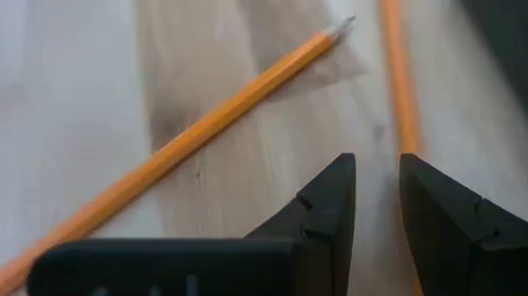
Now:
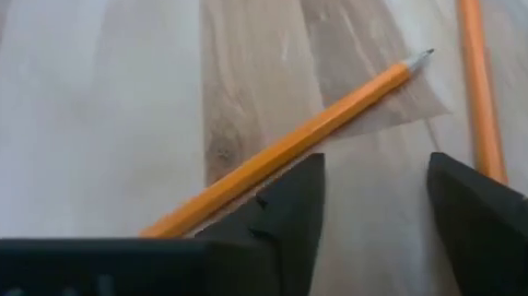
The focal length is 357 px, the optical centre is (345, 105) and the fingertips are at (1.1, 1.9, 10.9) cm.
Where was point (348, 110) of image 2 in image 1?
[278, 76]
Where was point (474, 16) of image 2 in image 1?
out of view
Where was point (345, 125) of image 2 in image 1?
[277, 89]
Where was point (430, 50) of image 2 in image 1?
[352, 18]
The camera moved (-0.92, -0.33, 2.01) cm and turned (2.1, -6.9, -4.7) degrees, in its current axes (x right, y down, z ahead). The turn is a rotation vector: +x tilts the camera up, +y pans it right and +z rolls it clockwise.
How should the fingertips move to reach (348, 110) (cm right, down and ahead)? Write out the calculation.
In image 1: (278, 76)
Lens distortion: small
Corrected for the turn = (278, 76) rotated by (-2.1, 6.9, 4.7) degrees = (324, 86)
Disparity in x = 324 − 348 = -24 px
Pixels from centre = 324 − 345 = -21 px
Depth = (focal length × move right − pixels from centre × move ahead) / disparity = (357 × (-0.92) − (-21) × 2.01) / (-24) = (-328.44 − (-42.21)) / (-24) = -286.23 / (-24) = 11.9 cm
Right of the camera = (x − centre x) × depth / focal length = (348 − 345) × 11.9 / 357 = 0.1 cm
Down from the camera = (y − centre y) × depth / focal length = (110 − 105) × 11.9 / 357 = 0.2 cm
From the fingertips = (right, down, depth) − fingertips = (0.1, 0.2, 11.9) − (1.1, 1.9, 10.9) = (-1.0, -1.7, 1.0) cm
Is that point where the fingertips would close? no
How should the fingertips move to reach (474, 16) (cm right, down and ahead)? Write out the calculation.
In image 1: out of view, so can't triangulate
Depth by eye ≈ 13.0 cm
Right of the camera = (x − centre x) × depth / focal length = (474 − 345) × 13.0 / 357 = 4.7 cm
Down from the camera = (y − centre y) × depth / focal length = (16 − 105) × 13.0 / 357 = -3.2 cm
From the fingertips = (right, down, depth) − fingertips = (4.7, -3.2, 13.0) − (1.1, 1.9, 10.9) = (3.6, -5.1, 2.1) cm
Is that point where the fingertips would close? no
